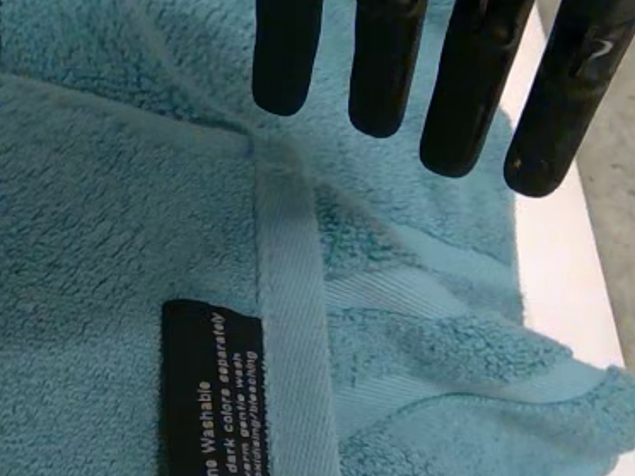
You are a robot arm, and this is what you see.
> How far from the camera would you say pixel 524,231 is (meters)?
Approx. 0.433 meters.
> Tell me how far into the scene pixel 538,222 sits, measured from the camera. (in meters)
Approx. 0.449 meters.
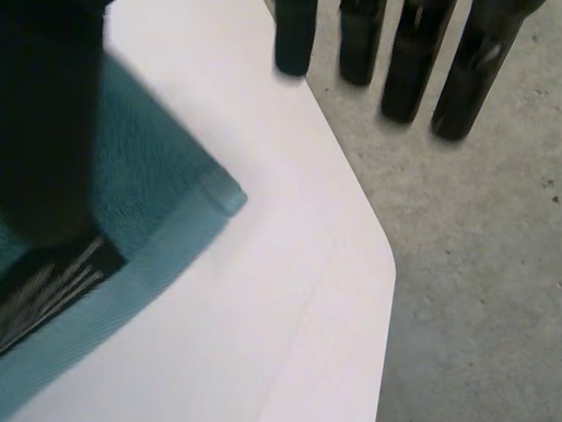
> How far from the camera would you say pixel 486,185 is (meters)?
Approx. 0.533 meters.
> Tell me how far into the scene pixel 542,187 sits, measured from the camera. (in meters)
Approx. 0.514 meters.
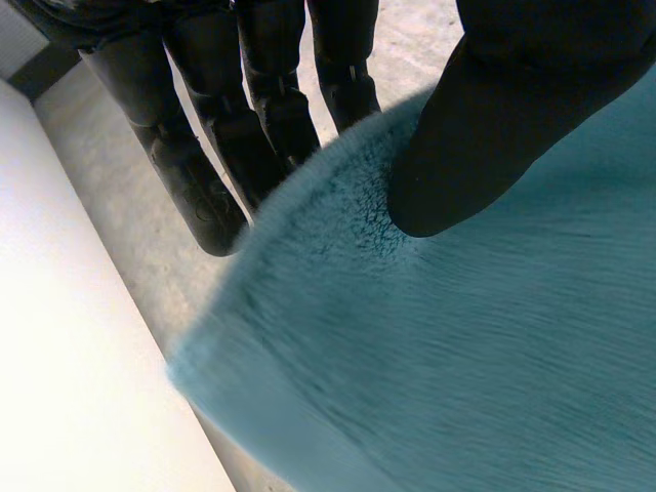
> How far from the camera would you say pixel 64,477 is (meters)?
Approx. 0.364 meters.
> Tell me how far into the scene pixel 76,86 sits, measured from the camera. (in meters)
Approx. 1.089 meters.
